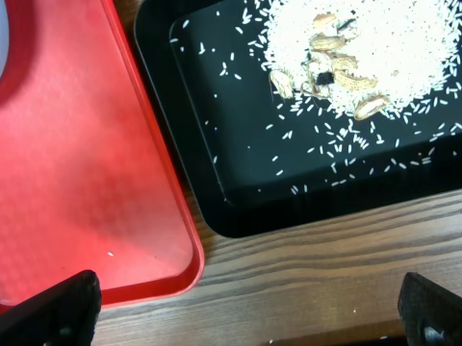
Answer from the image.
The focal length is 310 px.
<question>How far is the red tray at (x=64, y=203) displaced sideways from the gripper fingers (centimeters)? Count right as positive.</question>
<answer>-18.1</answer>
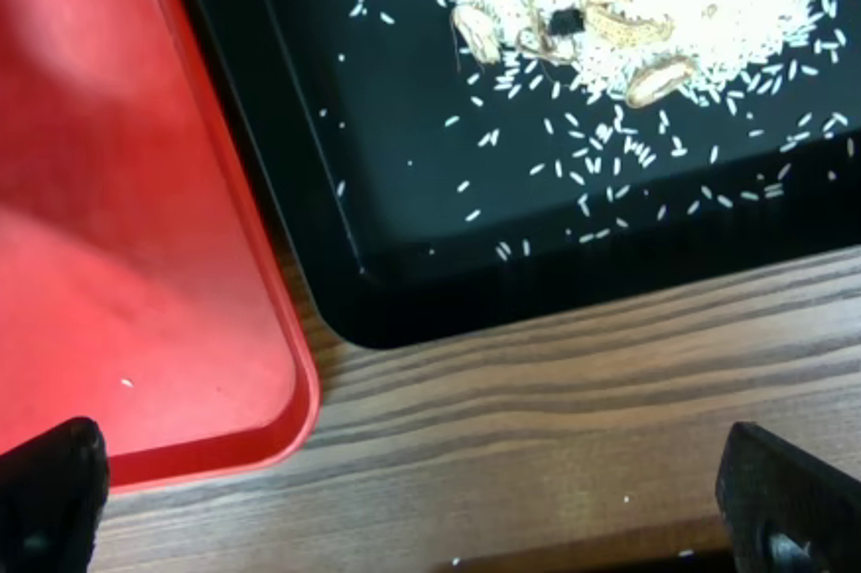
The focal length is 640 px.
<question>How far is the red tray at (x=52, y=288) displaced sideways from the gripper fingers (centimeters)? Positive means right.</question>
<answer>-17.3</answer>
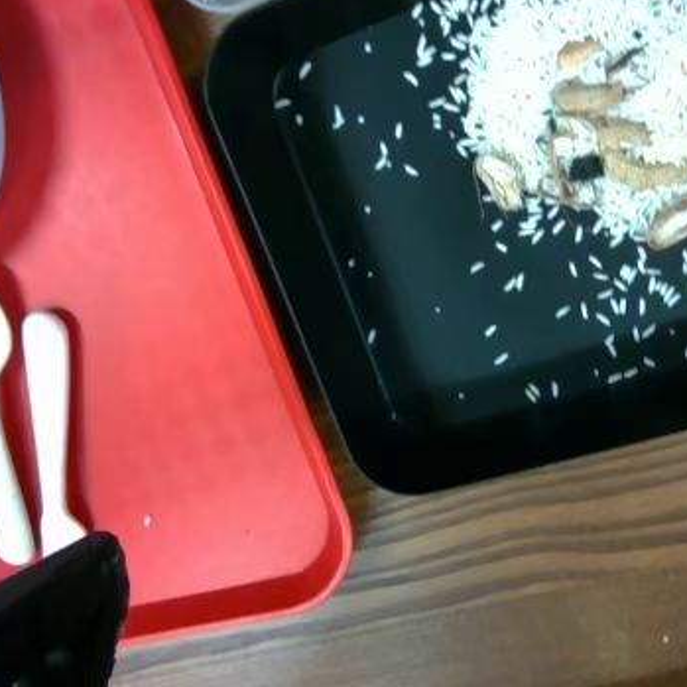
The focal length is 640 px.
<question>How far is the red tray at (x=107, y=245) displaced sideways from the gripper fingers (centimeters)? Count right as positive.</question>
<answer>-14.1</answer>
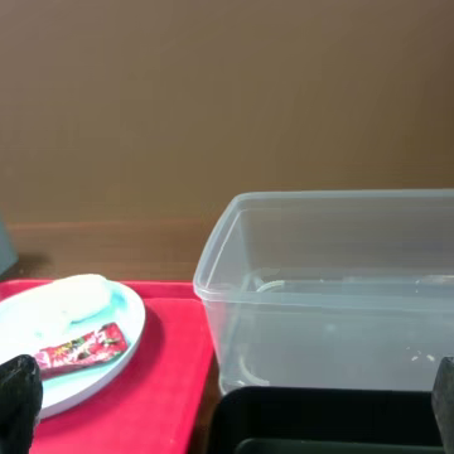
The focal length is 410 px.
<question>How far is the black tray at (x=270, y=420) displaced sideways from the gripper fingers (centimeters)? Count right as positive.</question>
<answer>+2.2</answer>
